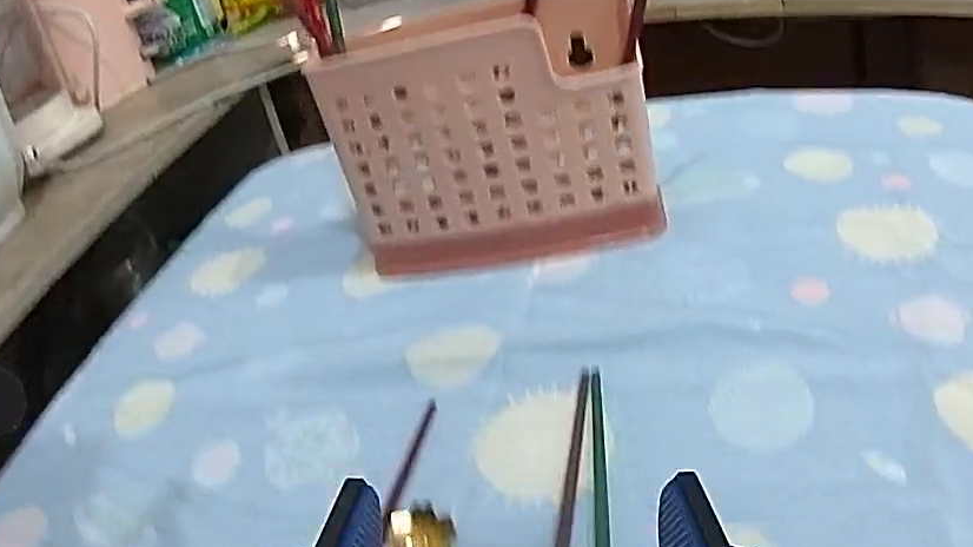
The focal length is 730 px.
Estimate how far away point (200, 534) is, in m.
0.318
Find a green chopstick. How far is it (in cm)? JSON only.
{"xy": [603, 516], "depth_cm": 28.2}
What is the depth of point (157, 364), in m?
0.438
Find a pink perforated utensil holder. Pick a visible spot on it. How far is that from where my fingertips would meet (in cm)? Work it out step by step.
Where the fingertips would meet: pixel (525, 518), depth: about 12.9 cm
Pink perforated utensil holder: pixel (478, 144), depth: about 39.6 cm
Forward = object depth - fingertip depth = 39.6 - 12.9 = 26.7 cm
Right of the fingertips: about -2.4 cm
Down from the fingertips: about -13.2 cm
Total distance = sqrt(forward^2 + right^2 + down^2) = sqrt(26.7^2 + (-2.4)^2 + (-13.2)^2) = 29.9 cm
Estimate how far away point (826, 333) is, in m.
0.331
